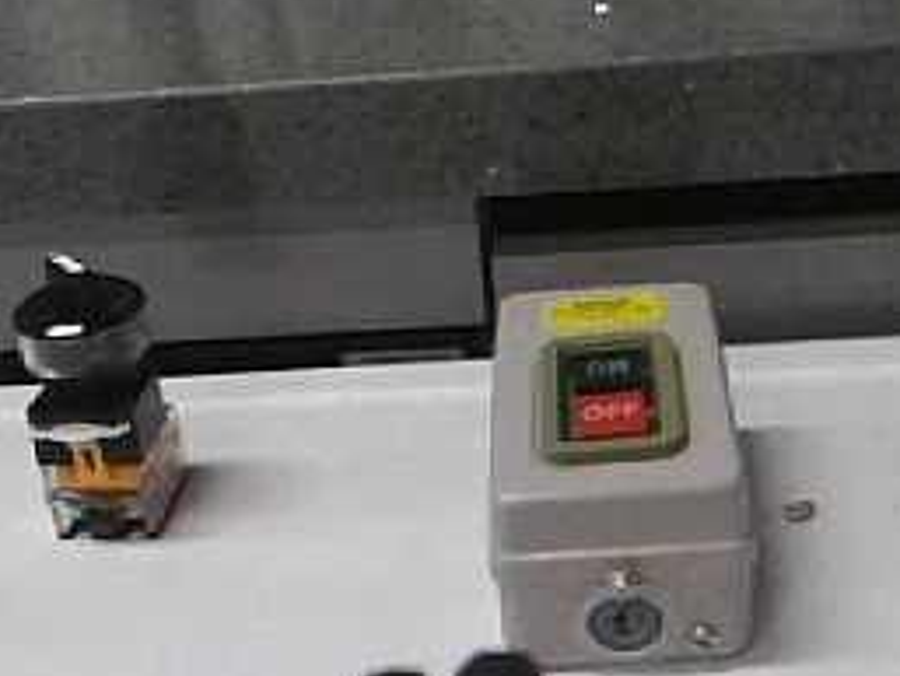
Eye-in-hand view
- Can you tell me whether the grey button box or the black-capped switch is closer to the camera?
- the grey button box
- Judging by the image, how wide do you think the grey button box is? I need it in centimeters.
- Maybe 5.7 centimeters.
